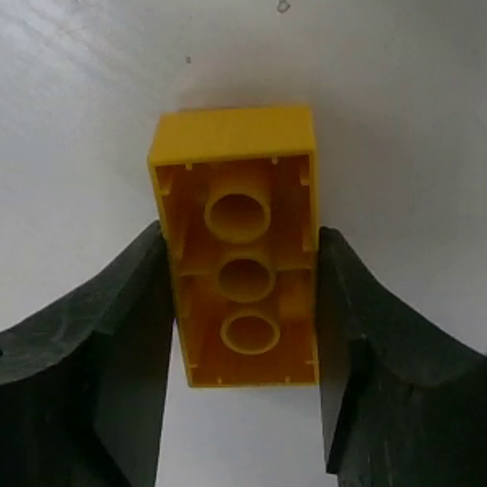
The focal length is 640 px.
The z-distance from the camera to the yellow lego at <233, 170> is 12.4 centimetres.
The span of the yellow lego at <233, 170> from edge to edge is 2.9 centimetres.
